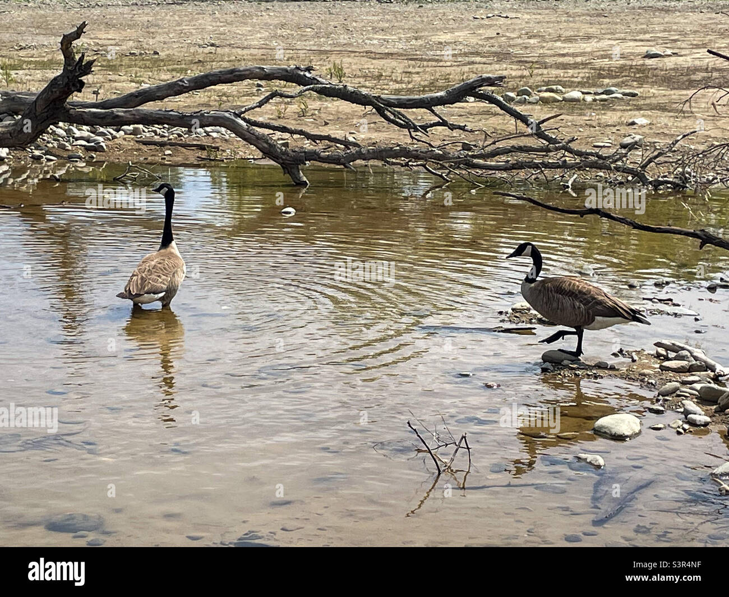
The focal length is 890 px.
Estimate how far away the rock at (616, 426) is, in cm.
675.8
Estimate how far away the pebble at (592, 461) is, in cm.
625.8
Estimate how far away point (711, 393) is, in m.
7.414
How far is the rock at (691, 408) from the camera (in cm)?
717.2
